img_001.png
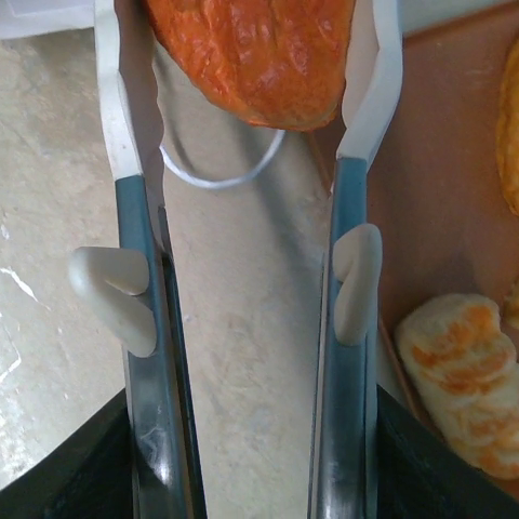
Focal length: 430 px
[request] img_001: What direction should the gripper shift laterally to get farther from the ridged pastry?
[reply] Left.
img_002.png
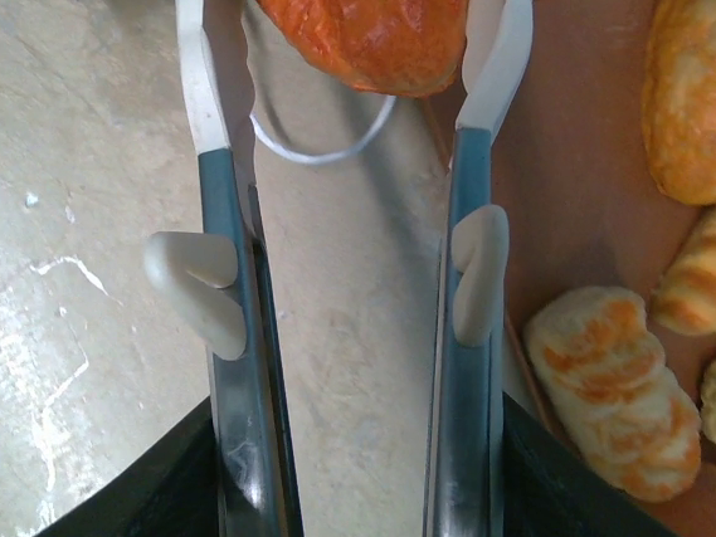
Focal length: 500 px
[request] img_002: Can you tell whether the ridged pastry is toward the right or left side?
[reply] Right.
